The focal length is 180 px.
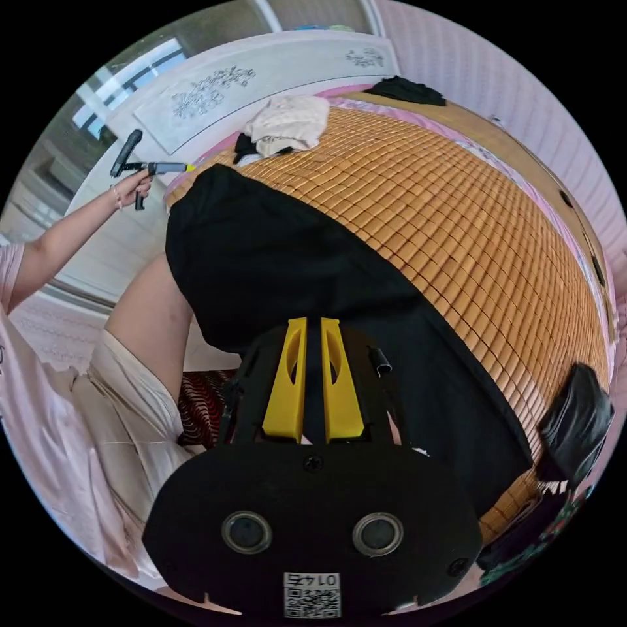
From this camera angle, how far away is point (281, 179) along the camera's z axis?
0.369 meters

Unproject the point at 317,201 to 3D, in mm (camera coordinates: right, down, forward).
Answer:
(4, -247, 332)

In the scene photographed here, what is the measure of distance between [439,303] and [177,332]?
52.0 cm

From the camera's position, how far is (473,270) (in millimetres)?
249

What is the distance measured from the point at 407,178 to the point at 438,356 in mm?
395

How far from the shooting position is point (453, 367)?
221 millimetres

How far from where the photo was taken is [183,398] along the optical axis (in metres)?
0.350

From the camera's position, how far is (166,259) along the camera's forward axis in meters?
0.360

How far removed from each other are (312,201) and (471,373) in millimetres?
427

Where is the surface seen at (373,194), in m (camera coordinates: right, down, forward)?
(0.123, -0.264, 0.319)

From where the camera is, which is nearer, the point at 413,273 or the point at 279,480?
the point at 279,480

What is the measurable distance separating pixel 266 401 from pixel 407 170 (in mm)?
531

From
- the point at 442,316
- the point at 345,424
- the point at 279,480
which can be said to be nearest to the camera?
the point at 279,480

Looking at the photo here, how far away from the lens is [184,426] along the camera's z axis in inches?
12.17

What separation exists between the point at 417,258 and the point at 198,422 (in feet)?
1.842

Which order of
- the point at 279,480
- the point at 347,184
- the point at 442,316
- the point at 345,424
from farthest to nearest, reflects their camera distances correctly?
the point at 347,184 > the point at 442,316 > the point at 345,424 > the point at 279,480

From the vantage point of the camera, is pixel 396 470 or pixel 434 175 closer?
pixel 396 470

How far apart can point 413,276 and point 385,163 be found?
1.080 feet

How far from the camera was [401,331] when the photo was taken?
24.0 centimetres

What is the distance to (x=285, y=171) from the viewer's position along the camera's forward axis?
1.250 feet

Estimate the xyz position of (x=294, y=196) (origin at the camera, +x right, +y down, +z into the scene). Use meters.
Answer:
(-0.044, -0.267, 0.340)

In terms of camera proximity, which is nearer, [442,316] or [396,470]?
[396,470]

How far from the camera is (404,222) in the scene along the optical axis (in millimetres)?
293
